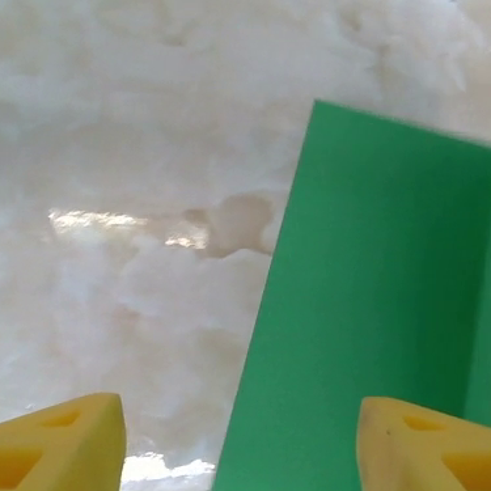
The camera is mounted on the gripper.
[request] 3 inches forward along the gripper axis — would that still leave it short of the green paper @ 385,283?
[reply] yes
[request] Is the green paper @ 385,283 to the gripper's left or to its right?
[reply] right
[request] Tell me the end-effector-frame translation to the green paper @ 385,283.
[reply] 2.7 inches to the right, 2.3 inches down, 5.6 inches forward
